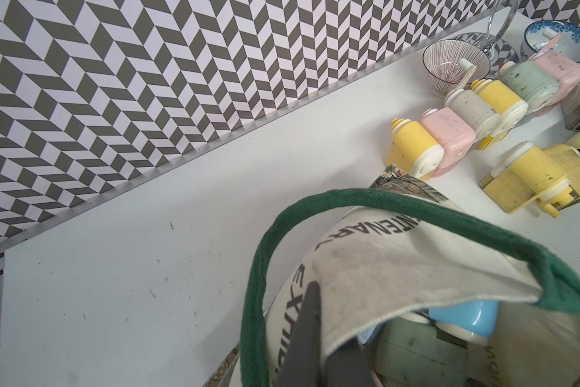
Query: Say the depth of the yellow sharpener at (529, 177).
Result: Around 13.0 inches
Query: Quick check: width of the yellow sharpener at (529, 177)?
Result: Around 4.2 inches
